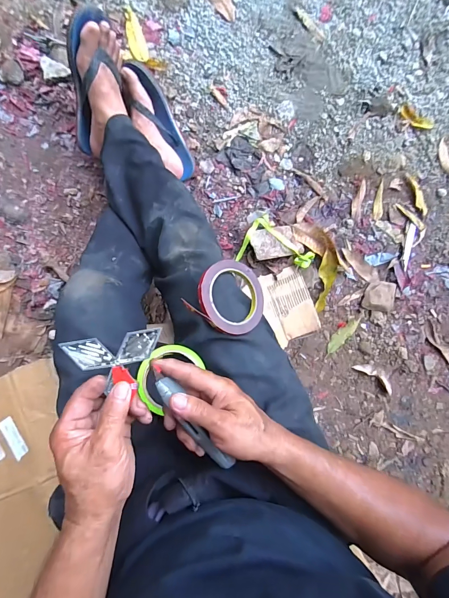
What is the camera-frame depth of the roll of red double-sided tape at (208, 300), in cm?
44.3
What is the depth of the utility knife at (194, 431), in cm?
33.7
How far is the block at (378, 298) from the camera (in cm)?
79.1
